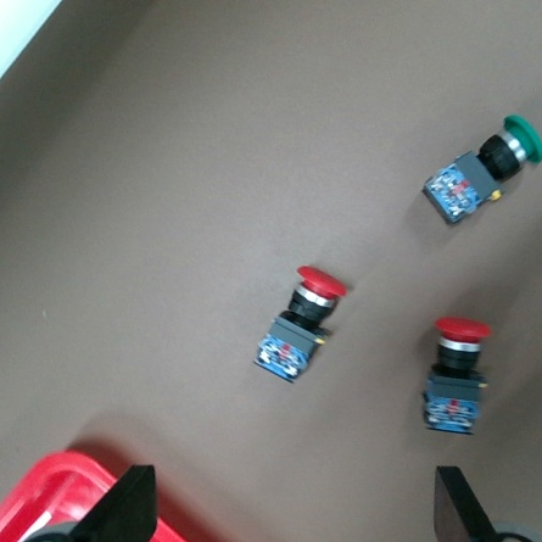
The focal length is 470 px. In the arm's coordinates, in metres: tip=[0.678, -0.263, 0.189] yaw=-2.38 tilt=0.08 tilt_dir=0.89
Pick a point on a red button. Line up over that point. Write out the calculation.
Red button: at (320, 283)
Spot straight below the gripper: (334, 354)
Error right in the image ~ -0.006 m
Error up in the image ~ 0.056 m
Image right, in the arm's axes = (cos(yaw), sin(yaw)) = (cos(-2.38), sin(-2.38)) = (-0.724, -0.690)
Image up, in the arm's axes = (-sin(yaw), cos(yaw)) = (0.690, -0.724)
Move = error right * image right + error up * image up = -0.006 * (-0.724, -0.690) + 0.056 * (0.690, -0.724) = (0.043, -0.036) m
Goal = tip + move = (0.678, -0.263) + (0.043, -0.036) = (0.721, -0.299) m
Length of the move = sqrt(0.043**2 + (-0.036)**2) = 0.056 m
Lined up before the move (within 0.02 m)? 0.056 >= 0.02, so no
